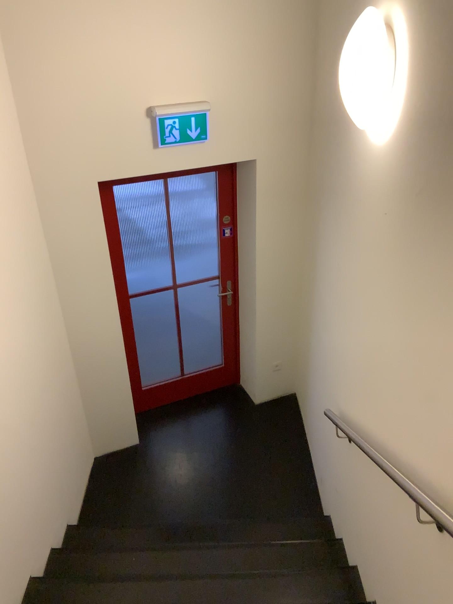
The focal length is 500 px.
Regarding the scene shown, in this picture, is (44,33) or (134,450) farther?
(134,450)

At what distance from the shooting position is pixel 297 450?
12.7 ft

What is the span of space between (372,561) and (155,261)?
2422 millimetres

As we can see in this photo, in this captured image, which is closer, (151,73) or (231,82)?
(151,73)

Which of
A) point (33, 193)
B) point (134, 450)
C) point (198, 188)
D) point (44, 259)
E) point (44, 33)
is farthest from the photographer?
point (134, 450)

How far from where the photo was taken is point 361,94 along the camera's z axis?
5.89 ft

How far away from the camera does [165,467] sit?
374 cm

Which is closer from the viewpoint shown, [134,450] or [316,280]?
[316,280]

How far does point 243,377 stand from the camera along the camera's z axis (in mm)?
4320

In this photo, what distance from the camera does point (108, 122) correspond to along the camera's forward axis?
9.18 ft

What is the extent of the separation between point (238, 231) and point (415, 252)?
229cm

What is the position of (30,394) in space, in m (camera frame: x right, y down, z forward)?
(-1.01, 0.51, 2.60)

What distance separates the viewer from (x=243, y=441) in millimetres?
3975

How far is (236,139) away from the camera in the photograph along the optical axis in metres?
3.16

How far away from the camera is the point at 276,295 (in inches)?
150

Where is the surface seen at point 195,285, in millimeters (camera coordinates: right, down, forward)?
(-238, -80, 4031)

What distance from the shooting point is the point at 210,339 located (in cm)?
430

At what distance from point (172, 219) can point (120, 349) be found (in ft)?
3.30

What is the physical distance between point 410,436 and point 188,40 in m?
2.33

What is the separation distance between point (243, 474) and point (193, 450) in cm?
45

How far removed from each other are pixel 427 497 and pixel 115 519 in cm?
223

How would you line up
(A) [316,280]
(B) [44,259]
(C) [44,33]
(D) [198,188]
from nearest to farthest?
(C) [44,33], (B) [44,259], (A) [316,280], (D) [198,188]

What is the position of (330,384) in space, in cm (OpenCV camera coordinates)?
(61, 52, 295)
